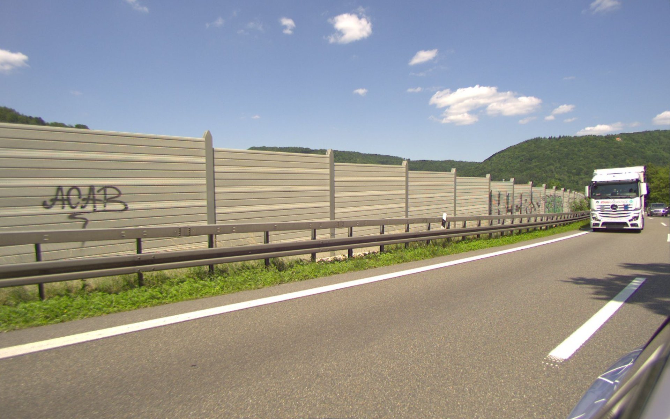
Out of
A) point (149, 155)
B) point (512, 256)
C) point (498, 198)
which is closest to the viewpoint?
point (149, 155)

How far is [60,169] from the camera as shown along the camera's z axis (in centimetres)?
659

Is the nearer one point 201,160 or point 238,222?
point 238,222

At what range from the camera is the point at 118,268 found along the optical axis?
5623 millimetres

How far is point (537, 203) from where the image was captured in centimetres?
2587

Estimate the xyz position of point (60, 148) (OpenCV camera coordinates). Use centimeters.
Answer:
(-510, -105, 656)

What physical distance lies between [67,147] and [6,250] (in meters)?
2.02

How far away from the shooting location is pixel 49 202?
21.3 feet

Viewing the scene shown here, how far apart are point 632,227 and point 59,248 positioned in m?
28.1

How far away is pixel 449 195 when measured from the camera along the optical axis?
16086mm

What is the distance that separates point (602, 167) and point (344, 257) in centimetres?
2344

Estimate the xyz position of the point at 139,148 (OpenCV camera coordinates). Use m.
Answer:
(-4.12, -1.17, 7.44)

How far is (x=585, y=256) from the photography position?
1037cm

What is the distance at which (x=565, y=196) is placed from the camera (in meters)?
33.5

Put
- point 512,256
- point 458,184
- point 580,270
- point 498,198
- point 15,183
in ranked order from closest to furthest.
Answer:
1. point 15,183
2. point 580,270
3. point 512,256
4. point 458,184
5. point 498,198

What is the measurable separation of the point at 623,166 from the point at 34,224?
30.1 meters

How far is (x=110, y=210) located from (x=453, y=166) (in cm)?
1427

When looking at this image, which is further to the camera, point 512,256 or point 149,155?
point 512,256

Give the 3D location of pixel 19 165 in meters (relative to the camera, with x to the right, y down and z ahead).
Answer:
(-5.57, -0.69, 6.21)

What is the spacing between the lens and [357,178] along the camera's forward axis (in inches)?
469

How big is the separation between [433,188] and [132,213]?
1164 cm

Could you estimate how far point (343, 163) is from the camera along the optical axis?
37.4ft

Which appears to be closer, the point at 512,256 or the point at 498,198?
the point at 512,256
